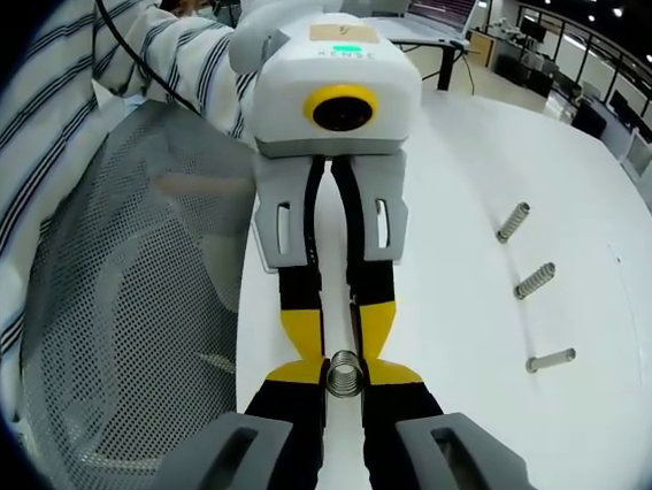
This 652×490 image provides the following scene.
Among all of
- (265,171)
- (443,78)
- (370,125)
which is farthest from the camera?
(443,78)

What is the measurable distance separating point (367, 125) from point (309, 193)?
0.05 metres

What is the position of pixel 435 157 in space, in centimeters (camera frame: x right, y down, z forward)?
(15.4, -12.7, 30.7)

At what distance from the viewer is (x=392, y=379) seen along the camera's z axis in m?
0.08

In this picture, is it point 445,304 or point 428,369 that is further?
point 445,304

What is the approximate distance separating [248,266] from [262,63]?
19.1 cm

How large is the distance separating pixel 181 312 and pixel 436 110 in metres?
0.51

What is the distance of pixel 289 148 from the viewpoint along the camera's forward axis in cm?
11.1

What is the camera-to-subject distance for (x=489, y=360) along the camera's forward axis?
0.534 feet

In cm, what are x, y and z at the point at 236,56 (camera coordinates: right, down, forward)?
(-4.0, -8.2, 7.8)

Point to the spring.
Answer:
(344, 375)

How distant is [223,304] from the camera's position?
23.3 centimetres

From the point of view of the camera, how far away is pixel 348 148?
0.379 ft

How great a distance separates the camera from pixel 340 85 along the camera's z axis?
0.07m

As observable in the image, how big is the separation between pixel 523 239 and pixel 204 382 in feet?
1.25

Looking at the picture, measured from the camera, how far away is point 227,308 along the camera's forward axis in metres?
0.24

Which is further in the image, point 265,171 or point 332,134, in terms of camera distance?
point 265,171

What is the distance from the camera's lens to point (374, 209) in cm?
12.6
